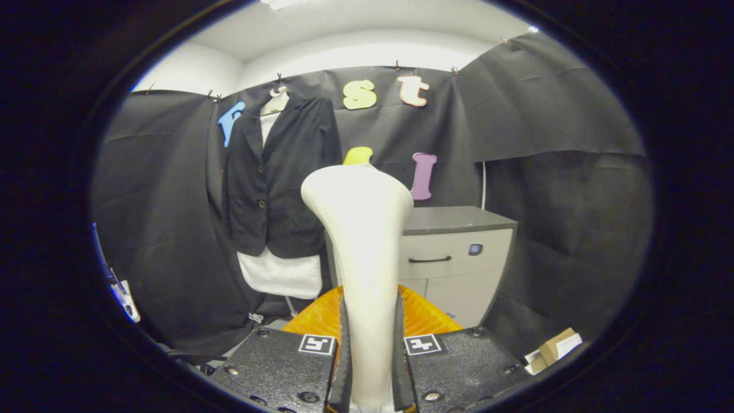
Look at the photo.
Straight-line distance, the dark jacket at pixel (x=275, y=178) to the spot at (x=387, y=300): 0.555 m.
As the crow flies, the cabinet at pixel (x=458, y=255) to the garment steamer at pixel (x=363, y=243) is 0.436 m.
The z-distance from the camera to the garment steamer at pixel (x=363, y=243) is 0.122 m.
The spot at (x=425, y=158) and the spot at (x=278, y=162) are 0.790 m apart.
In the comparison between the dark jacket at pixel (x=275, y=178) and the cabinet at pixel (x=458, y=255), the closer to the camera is the cabinet.
